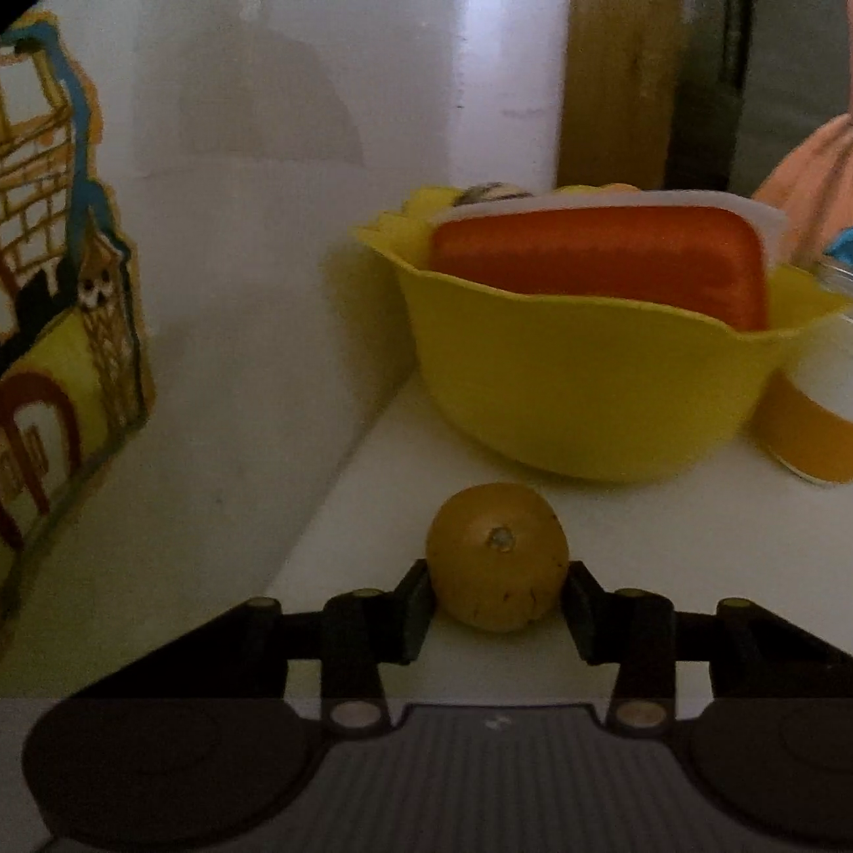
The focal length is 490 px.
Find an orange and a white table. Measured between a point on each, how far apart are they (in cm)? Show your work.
Orange: at (496, 555), depth ≈ 14.0 cm
White table: at (790, 578), depth ≈ 17.7 cm
Gap in the image plane ≈ 12.8 cm
Depth gap = 17.7 - 14.0 = 3.7 cm
Distance = √(gap in the image plane² + depth gap²) = √(12.8² + 3.7²) = 13.3 cm
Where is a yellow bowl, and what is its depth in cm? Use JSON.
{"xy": [586, 394], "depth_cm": 15.7}
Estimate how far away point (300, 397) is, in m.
0.169
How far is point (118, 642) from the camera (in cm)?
8.5
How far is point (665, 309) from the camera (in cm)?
11.8
